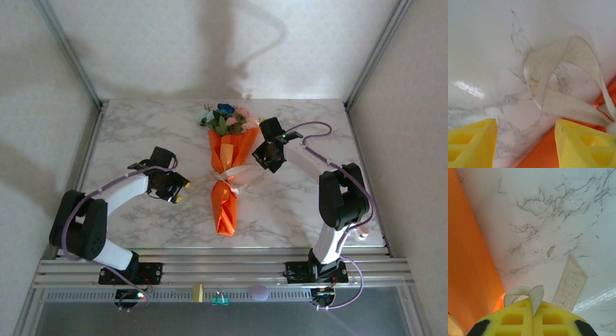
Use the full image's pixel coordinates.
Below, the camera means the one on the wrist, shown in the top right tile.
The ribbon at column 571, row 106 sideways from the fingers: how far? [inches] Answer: Best guess: 1.9 in right.
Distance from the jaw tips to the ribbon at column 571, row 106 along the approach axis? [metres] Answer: Estimated 0.051 m.
